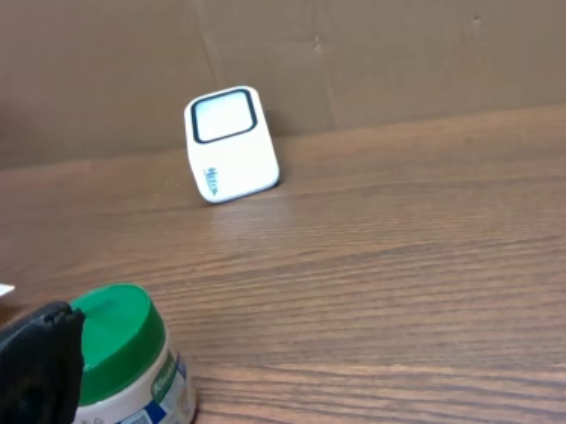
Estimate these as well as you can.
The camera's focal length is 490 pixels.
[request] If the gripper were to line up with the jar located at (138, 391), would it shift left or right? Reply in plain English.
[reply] Left.
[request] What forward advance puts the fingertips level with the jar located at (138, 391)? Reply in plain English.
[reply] 0.107 meters from the fingertips.
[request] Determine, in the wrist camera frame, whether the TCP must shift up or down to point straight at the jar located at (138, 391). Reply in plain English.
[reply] Down, in its own frame.
